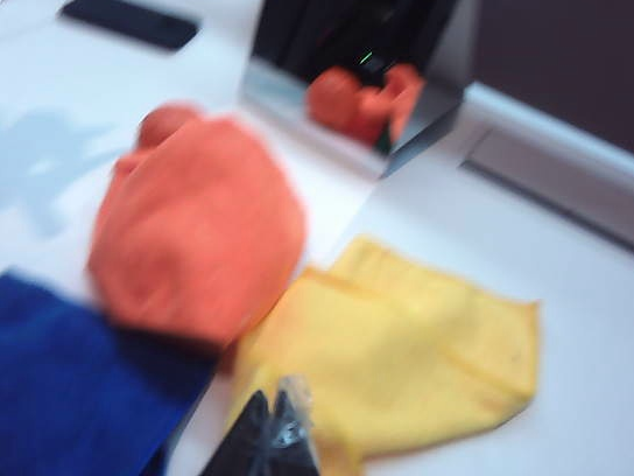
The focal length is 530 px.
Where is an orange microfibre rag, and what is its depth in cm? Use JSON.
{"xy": [201, 228], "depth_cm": 36.2}
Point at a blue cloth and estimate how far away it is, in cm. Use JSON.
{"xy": [55, 393], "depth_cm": 32.4}
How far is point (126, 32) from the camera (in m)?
0.657
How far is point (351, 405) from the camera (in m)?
0.350
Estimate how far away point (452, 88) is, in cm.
60.1
